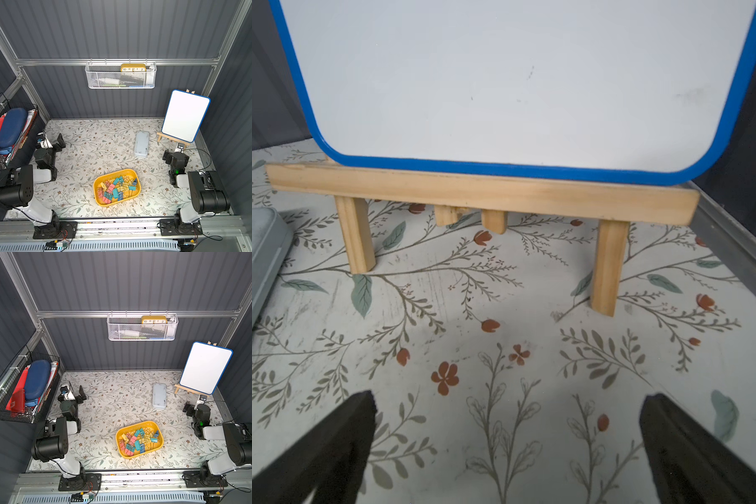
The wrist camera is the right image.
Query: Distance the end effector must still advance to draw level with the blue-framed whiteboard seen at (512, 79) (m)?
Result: 0.081
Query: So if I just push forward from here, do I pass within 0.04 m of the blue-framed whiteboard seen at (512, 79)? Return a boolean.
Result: false
